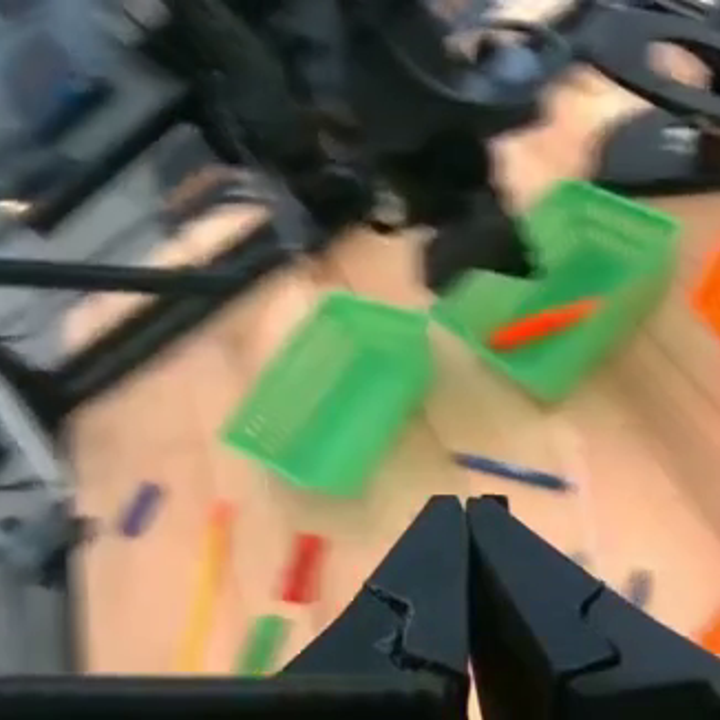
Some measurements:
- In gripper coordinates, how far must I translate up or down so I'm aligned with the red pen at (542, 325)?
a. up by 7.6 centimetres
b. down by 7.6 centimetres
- b. down by 7.6 centimetres
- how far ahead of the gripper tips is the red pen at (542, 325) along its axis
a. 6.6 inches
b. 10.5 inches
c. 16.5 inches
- c. 16.5 inches
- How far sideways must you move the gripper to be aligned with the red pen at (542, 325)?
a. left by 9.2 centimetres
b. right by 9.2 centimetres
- b. right by 9.2 centimetres
